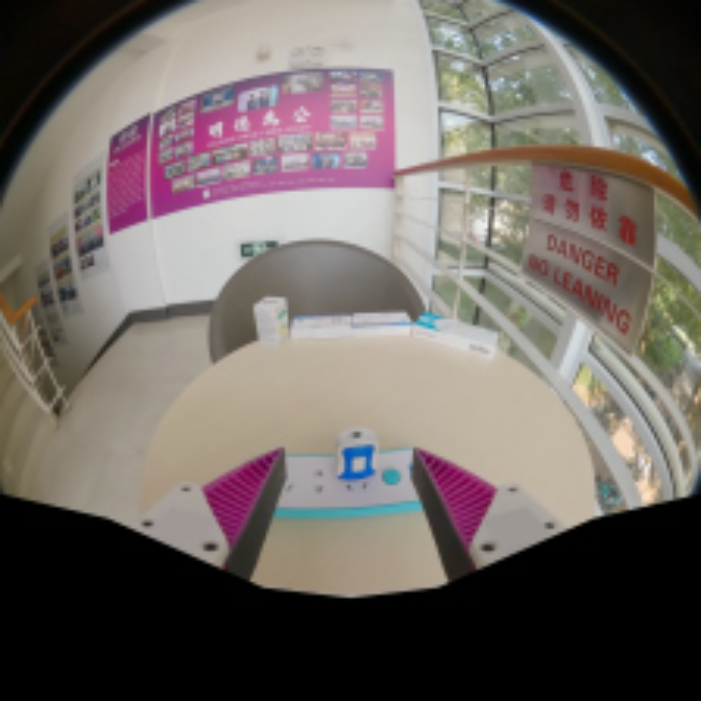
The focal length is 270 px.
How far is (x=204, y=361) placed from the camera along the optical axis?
5.850 ft

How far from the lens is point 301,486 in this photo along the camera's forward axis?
0.218 m

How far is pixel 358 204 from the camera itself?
6.564 feet

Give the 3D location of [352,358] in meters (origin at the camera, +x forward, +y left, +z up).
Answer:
(0.439, -0.002, -0.014)

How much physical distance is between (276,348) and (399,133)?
216.9cm

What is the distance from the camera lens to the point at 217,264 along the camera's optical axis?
2.189 m

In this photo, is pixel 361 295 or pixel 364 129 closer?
pixel 361 295

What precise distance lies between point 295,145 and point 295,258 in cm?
139.2

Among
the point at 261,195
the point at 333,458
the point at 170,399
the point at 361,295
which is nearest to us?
the point at 333,458

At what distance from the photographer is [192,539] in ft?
0.225

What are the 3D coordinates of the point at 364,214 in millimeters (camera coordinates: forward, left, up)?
(2048, -111, 1103)

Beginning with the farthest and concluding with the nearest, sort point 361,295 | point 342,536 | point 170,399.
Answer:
point 170,399
point 361,295
point 342,536

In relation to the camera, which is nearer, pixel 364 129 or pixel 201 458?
pixel 201 458

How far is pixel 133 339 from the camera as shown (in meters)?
2.076

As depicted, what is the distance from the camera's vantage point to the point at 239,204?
1914 mm

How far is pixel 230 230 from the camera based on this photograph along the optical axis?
2.029m

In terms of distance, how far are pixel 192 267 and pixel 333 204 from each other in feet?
4.629

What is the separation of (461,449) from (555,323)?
5.562 feet

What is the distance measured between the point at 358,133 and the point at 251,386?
7.133ft

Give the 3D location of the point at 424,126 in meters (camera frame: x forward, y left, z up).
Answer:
(1.617, -0.602, 1.834)

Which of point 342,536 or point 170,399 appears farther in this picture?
point 170,399

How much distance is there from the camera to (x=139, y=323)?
2358 mm

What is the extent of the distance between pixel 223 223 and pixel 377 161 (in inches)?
54.20
